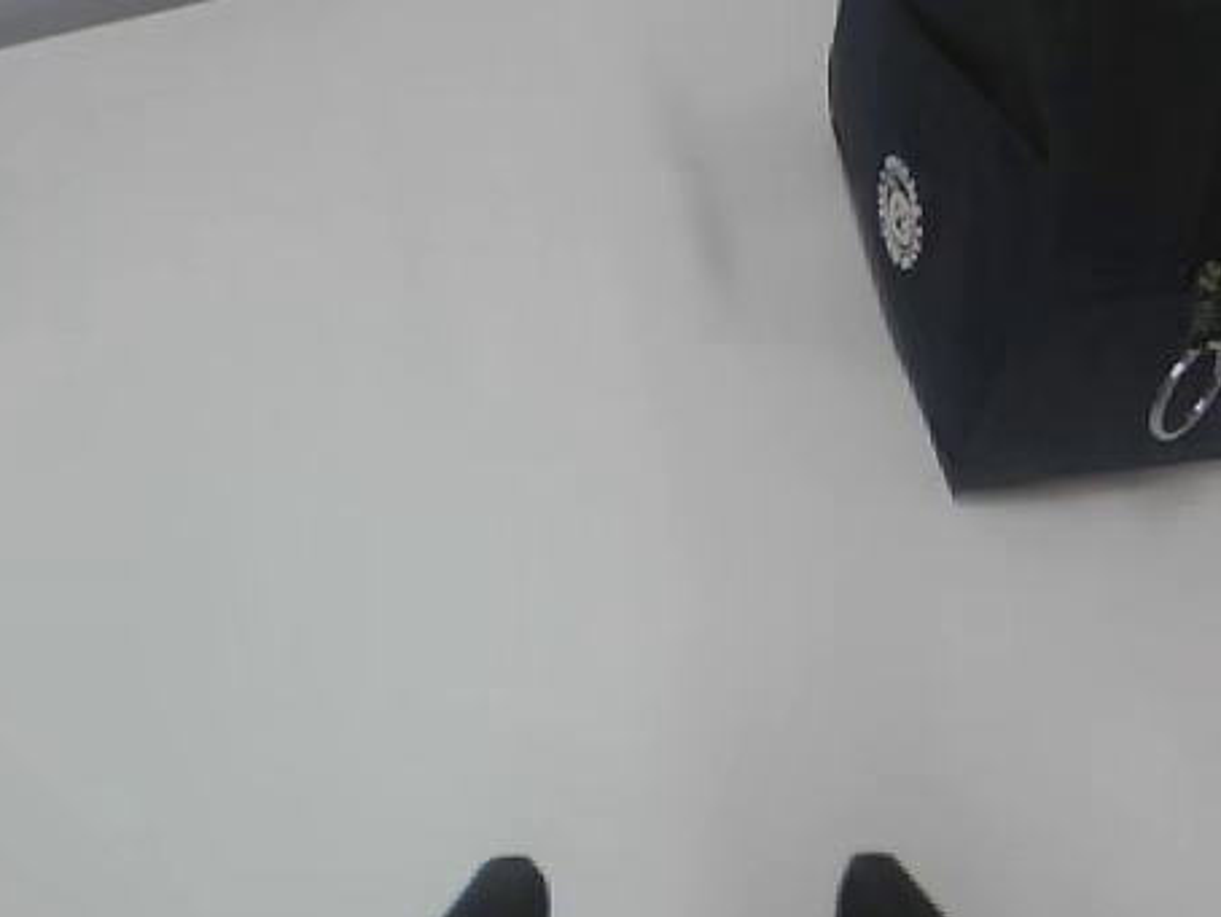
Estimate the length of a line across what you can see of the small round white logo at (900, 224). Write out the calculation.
Real size ≈ 2.9 cm
Endpoints: (900, 157), (900, 267)
Size in the image = 267 − 157 = 110 px
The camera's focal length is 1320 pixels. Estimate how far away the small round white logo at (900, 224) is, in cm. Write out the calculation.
Depth = focal length × real size ÷ size in the image = 1320 × 2.9 ÷ 110 = 34.8 cm
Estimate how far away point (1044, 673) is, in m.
0.317
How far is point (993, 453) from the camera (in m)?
0.323
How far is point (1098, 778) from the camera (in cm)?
29.9
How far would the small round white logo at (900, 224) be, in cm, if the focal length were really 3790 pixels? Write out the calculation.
Depth = focal length × real size ÷ size in the image = 3790 × 2.9 ÷ 110 = 99.9 cm
